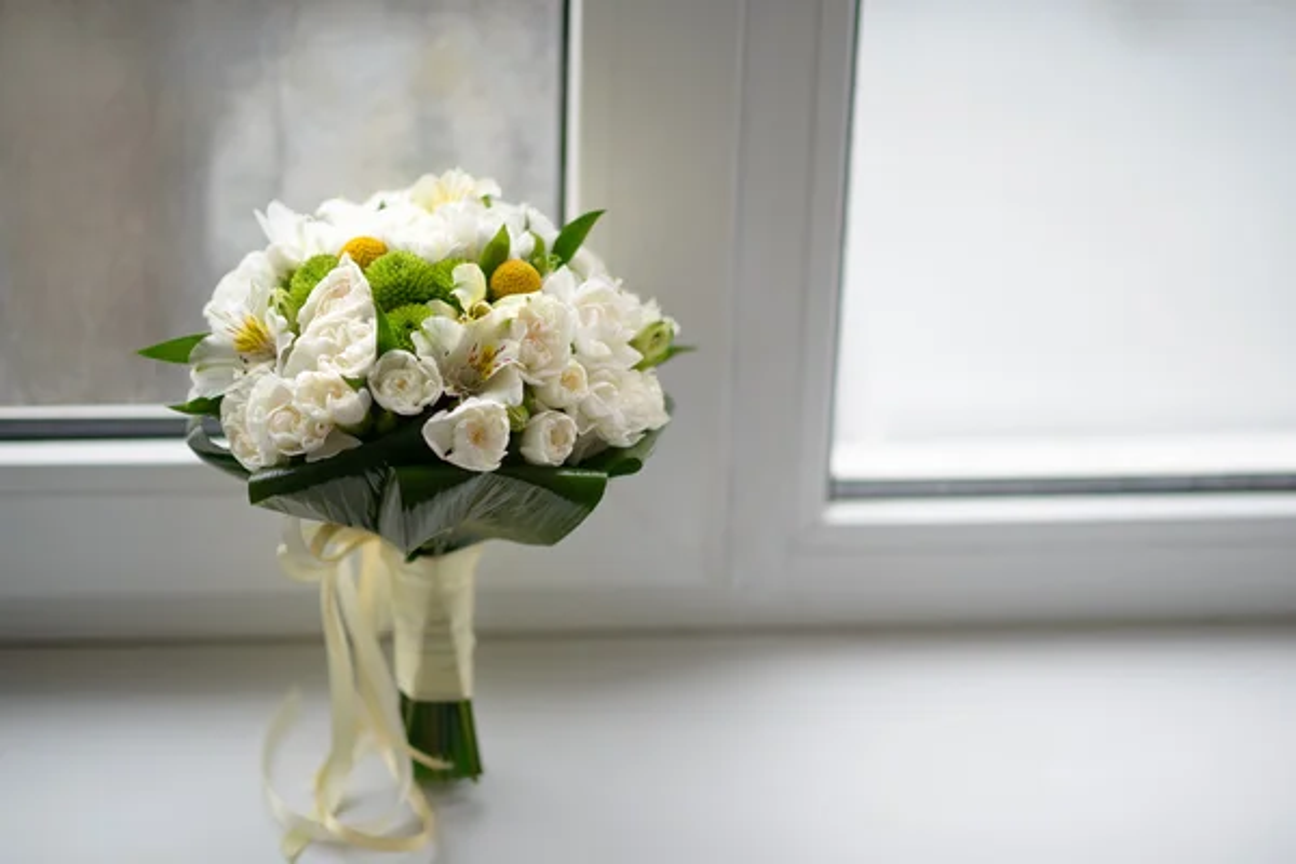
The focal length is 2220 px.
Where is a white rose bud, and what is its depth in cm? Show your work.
Pixel: (240, 426)
Opposite edges: (236, 383), (251, 469)
Size in the image = sqrt((251 - 236)^2 + (469 - 383)^2) = 87 px
True size ≈ 4.2 cm
Depth = focal length * true size / size in the image = 2220 * 4.2 / 87 = 107.2 cm
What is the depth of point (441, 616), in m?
1.169
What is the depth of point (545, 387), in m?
1.060
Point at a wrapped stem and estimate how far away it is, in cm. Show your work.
Pixel: (437, 659)
Opposite edges: (433, 556), (443, 778)
Size in the image = sqrt((443 - 433)^2 + (778 - 556)^2) = 222 px
True size ≈ 11.8 cm
Depth = focal length * true size / size in the image = 2220 * 11.8 / 222 = 118.0 cm
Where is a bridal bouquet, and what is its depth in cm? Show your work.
Pixel: (420, 437)
Opposite edges: (355, 839), (459, 171)
Size in the image = sqrt((459 - 355)^2 + (839 - 171)^2) = 676 px
True size ≈ 32.7 cm
Depth = focal length * true size / size in the image = 2220 * 32.7 / 676 = 107.4 cm
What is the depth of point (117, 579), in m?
1.328
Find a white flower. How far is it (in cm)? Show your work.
Pixel: (240, 327)
Opposite edges: (208, 396), (268, 260)
Size in the image = sqrt((268 - 208)^2 + (396 - 260)^2) = 149 px
True size ≈ 7.3 cm
Depth = focal length * true size / size in the image = 2220 * 7.3 / 149 = 108.8 cm
